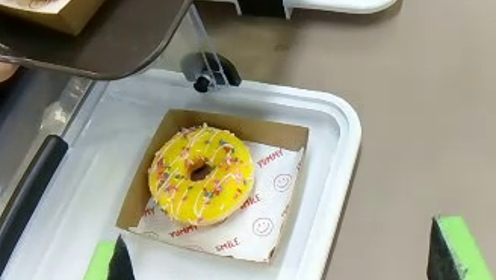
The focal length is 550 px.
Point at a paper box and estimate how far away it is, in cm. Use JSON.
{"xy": [248, 235], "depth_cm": 45.1}
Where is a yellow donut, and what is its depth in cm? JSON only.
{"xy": [201, 171], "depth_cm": 47.6}
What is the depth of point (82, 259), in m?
0.464
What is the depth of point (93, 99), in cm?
56.8
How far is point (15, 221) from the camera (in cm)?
27.8
